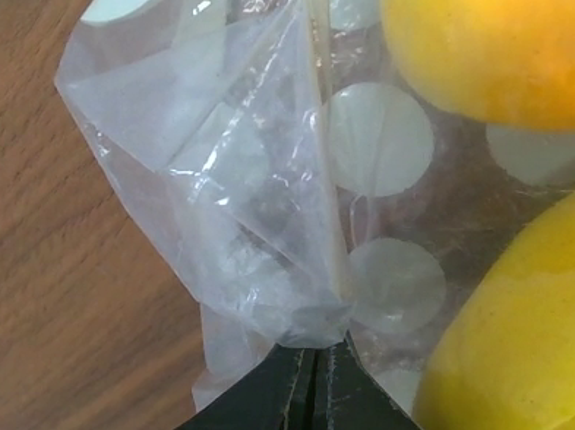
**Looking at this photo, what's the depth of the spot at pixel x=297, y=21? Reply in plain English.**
The spot at pixel x=297, y=21 lies at roughly 13.3 cm from the camera.

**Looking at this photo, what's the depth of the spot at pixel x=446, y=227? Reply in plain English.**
The spot at pixel x=446, y=227 lies at roughly 14.6 cm from the camera.

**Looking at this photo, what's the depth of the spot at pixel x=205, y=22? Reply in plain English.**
The spot at pixel x=205, y=22 lies at roughly 14.0 cm from the camera.

